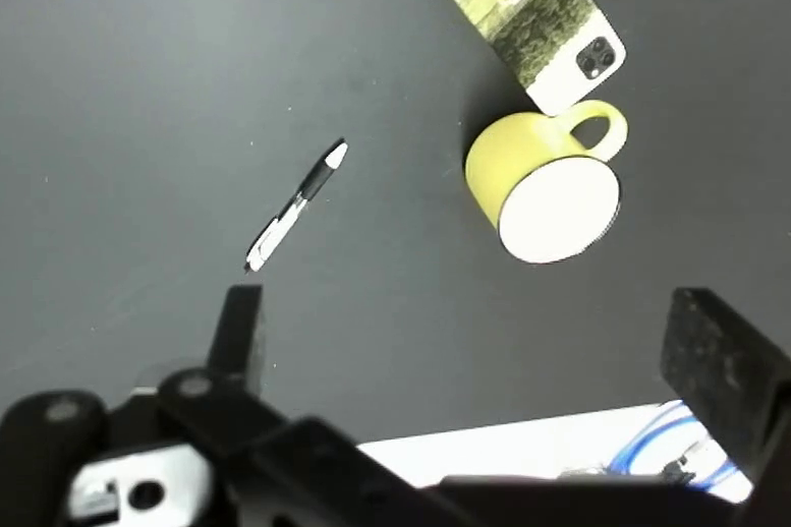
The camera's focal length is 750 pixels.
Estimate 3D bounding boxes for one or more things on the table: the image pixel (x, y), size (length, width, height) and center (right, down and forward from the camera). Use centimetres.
- yellow mug: [548, 196]; [11.5, 8.8, 8.9]; [11.5, -7.3, 58.8] cm

